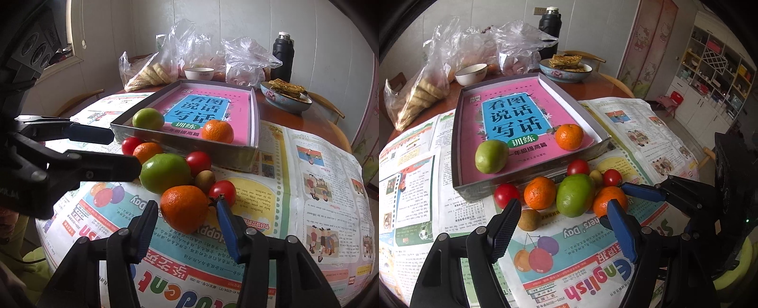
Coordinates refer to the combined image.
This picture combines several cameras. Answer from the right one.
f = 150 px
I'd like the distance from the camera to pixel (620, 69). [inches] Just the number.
55.9
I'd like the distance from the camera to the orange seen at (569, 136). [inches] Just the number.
7.8
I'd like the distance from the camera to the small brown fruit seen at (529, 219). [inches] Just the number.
5.6
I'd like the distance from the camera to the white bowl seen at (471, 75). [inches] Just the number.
12.2
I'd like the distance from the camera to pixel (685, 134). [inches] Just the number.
77.2
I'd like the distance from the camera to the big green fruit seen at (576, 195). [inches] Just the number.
5.8
